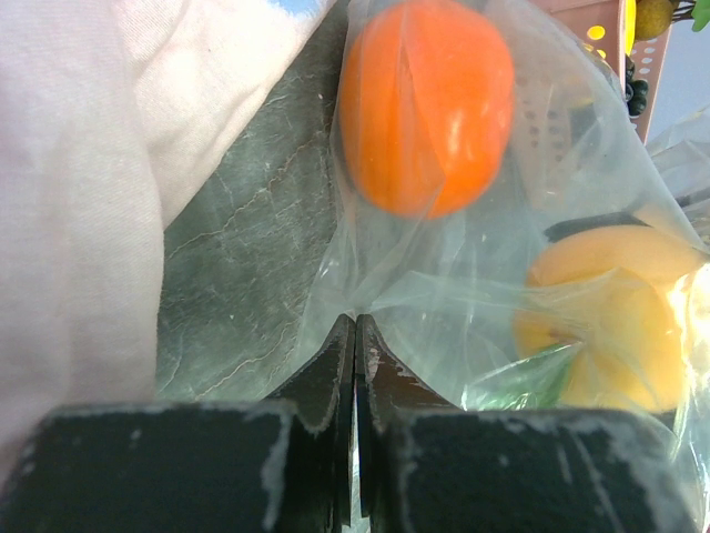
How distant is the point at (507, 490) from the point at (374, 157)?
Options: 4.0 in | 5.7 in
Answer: 5.7 in
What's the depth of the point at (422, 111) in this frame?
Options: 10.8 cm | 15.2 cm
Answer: 15.2 cm
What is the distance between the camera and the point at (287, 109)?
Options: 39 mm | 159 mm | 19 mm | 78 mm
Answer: 159 mm
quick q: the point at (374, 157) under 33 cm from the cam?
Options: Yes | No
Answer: Yes
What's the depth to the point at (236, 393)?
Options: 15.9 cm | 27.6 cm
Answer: 15.9 cm
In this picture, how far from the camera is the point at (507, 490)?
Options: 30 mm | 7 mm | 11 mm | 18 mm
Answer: 30 mm
